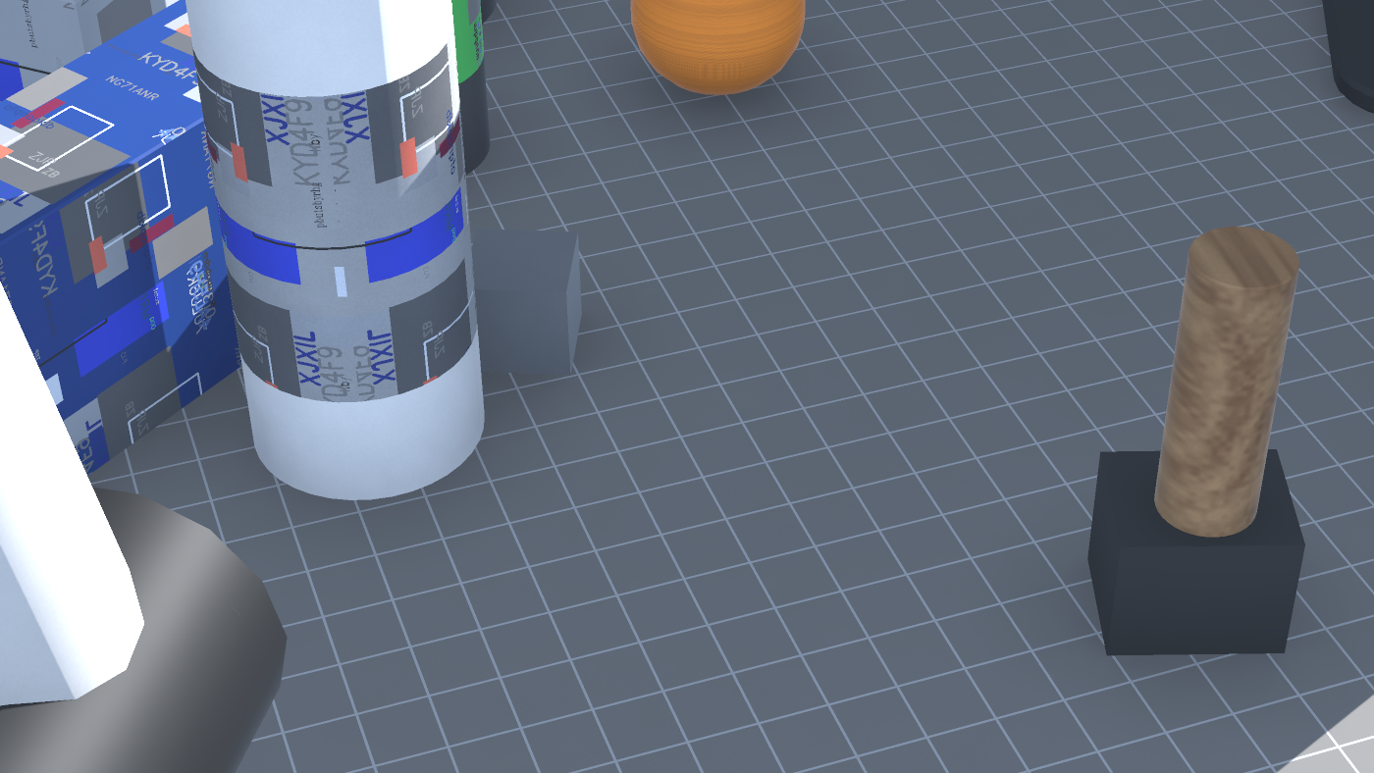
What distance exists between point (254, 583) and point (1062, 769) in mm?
276

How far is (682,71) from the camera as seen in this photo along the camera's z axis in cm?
95.6

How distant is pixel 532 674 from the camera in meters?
0.73

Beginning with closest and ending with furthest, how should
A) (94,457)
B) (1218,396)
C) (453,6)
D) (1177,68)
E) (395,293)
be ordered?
(1218,396), (395,293), (94,457), (453,6), (1177,68)

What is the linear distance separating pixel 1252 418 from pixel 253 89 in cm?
29.3

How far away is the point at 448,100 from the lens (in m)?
0.73

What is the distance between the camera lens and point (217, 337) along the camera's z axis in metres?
0.83

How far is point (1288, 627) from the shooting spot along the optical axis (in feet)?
2.39

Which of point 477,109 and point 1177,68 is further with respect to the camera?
point 1177,68

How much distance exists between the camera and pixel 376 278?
0.74 m

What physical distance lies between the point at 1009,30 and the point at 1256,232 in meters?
0.36

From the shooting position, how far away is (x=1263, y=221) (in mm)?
910

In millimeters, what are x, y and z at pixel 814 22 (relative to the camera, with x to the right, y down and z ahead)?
(52, -150, 1026)

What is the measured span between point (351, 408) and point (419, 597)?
0.06 metres

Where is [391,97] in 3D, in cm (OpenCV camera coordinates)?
(-8.4, -8.2, 71.0)

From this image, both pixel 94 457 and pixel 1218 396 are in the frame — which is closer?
pixel 1218 396

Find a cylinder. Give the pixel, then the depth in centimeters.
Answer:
[1225, 379], 67.6 centimeters

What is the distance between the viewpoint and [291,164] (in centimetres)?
71.6
